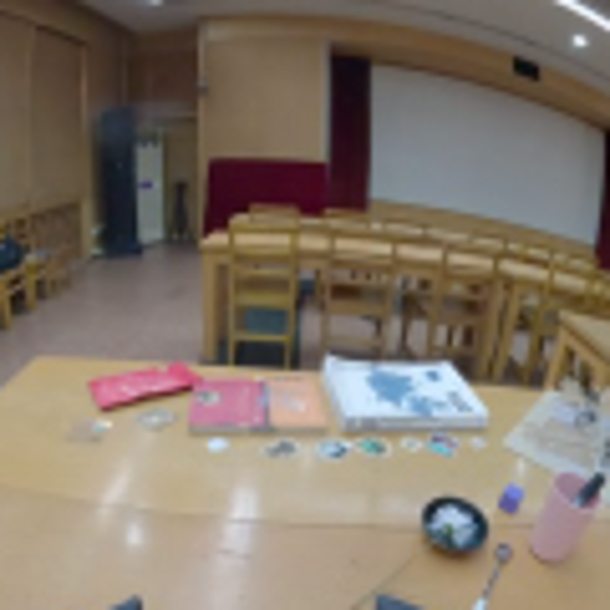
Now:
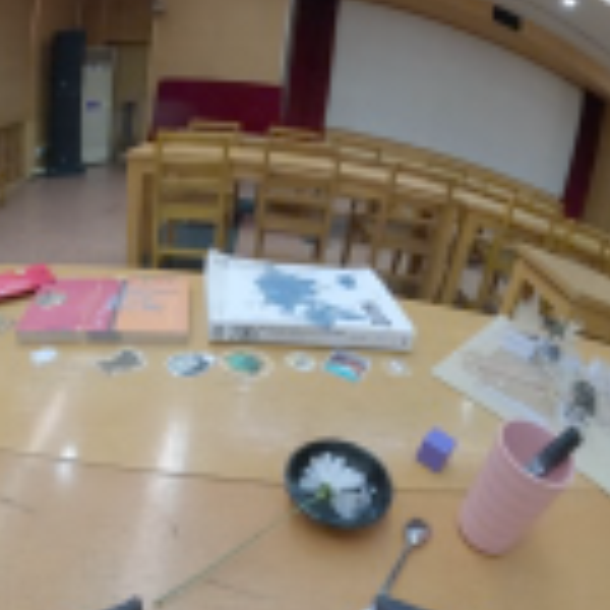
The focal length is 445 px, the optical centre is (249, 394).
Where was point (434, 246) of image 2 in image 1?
[485, 318]
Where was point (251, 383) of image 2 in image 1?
[380, 462]
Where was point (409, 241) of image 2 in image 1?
[462, 316]
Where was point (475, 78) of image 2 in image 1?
[504, 136]
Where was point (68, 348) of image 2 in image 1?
[235, 438]
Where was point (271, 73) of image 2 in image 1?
[315, 149]
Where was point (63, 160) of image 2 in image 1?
[120, 240]
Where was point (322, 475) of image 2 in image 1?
[446, 519]
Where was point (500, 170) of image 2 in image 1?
[536, 226]
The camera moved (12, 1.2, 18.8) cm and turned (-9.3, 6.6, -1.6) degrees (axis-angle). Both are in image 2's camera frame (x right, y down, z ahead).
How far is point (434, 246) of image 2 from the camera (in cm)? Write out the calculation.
Same point in image 1: (485, 318)
Lens distortion: too large to triangulate
Depth by eye ≈ 218.3 cm
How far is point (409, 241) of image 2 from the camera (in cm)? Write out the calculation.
Same point in image 1: (462, 316)
Lens distortion: too large to triangulate
Depth by eye ≈ 222.2 cm
